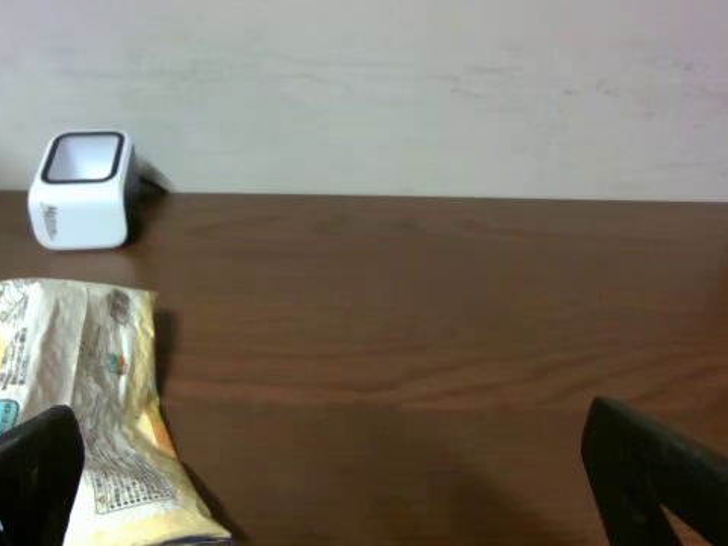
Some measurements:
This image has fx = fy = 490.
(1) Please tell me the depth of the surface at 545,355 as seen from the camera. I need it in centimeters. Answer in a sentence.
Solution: Seen from the camera, the surface at 545,355 lies at a depth of 36.3 cm.
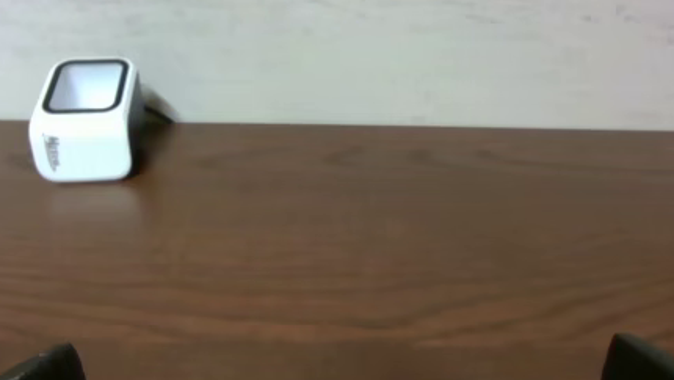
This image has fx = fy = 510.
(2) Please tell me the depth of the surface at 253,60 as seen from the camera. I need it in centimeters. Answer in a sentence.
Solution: Seen from the camera, the surface at 253,60 lies at a depth of 56.3 cm.
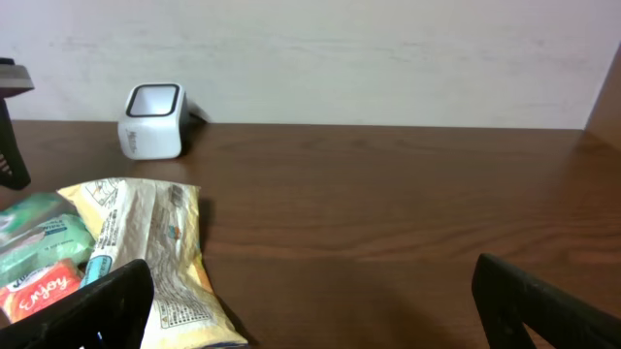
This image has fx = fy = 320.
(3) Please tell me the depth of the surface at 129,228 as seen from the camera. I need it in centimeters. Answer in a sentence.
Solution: Seen from the camera, the surface at 129,228 lies at a depth of 24.6 cm.
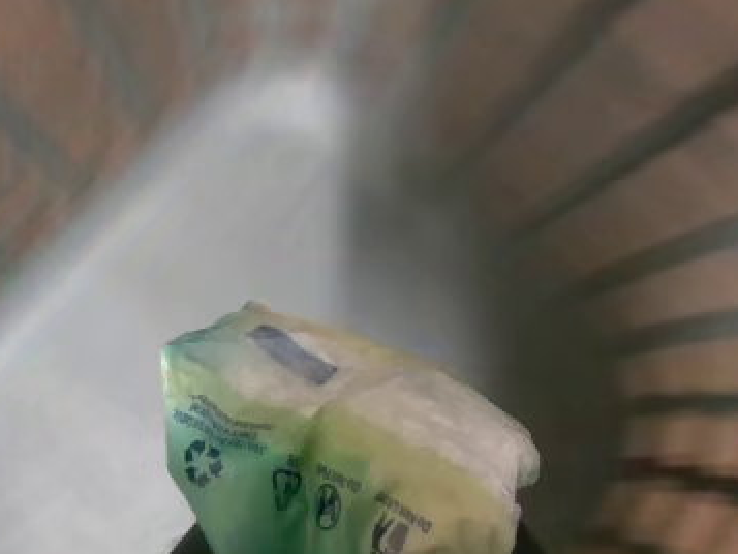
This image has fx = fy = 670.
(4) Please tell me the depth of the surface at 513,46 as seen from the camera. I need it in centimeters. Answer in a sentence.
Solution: Seen from the camera, the surface at 513,46 lies at a depth of 20.2 cm.
